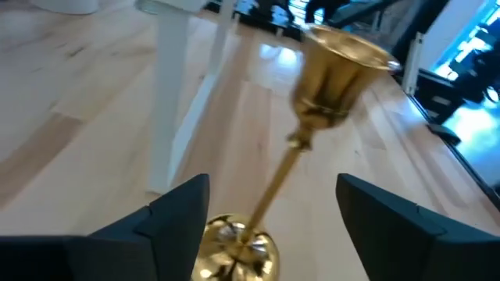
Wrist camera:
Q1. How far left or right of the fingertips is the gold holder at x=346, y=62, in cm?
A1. I'd say 1.7 centimetres right.

